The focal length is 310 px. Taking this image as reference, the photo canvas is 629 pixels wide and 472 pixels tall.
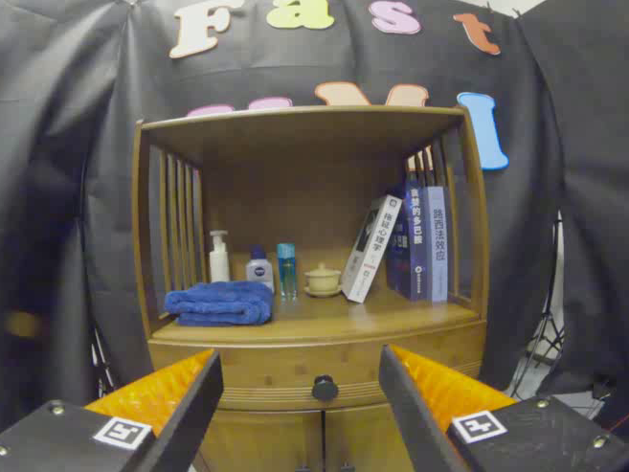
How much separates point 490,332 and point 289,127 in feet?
3.146

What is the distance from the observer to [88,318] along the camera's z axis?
0.692 metres

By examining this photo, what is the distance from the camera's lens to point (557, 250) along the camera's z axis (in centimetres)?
96.7

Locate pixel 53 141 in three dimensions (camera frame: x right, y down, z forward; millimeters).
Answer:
(-687, -288, 575)

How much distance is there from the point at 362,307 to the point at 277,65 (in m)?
0.817

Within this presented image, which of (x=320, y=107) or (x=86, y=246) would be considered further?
(x=86, y=246)

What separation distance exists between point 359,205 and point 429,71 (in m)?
0.607

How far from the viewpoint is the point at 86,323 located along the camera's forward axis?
676 mm

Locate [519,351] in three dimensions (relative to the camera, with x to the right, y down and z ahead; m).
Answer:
(0.813, 0.522, 0.963)

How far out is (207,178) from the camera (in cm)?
78.0

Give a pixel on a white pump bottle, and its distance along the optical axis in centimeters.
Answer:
(219,257), 70.0 centimeters

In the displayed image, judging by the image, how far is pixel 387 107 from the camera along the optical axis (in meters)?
0.450

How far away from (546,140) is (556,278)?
63.2 cm

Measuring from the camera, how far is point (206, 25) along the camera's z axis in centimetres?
80.8

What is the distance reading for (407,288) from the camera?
623 millimetres

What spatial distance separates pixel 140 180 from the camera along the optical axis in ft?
1.400

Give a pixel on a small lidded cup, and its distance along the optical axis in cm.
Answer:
(322, 280), 68.4 cm

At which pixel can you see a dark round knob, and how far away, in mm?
(325, 388), 401 mm

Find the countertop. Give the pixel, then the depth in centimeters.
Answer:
(352, 319), 51.3 centimeters

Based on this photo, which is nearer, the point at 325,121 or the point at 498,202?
the point at 325,121

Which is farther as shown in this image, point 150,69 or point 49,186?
point 150,69

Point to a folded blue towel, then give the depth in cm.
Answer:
(219, 303), 48.1 cm
